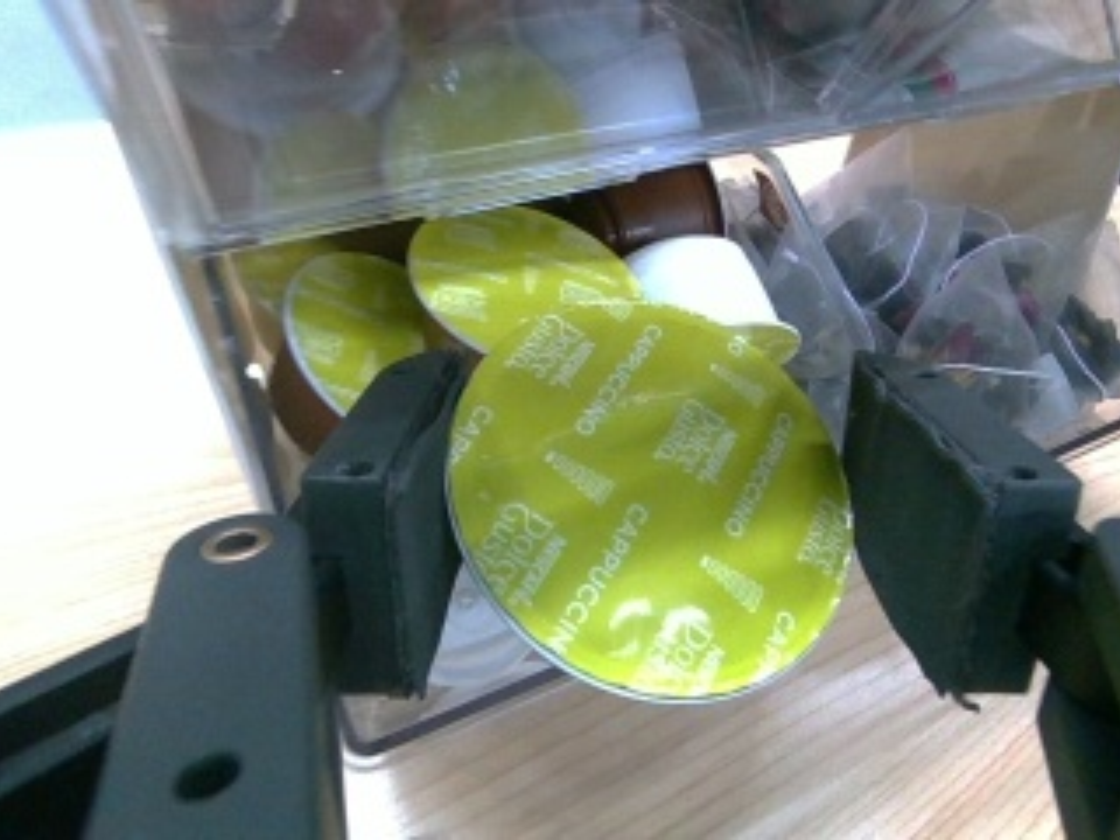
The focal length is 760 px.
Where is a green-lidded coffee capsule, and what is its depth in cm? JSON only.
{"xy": [649, 502], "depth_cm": 8.2}
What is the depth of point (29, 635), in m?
0.208
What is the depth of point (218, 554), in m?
0.070
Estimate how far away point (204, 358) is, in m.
0.134
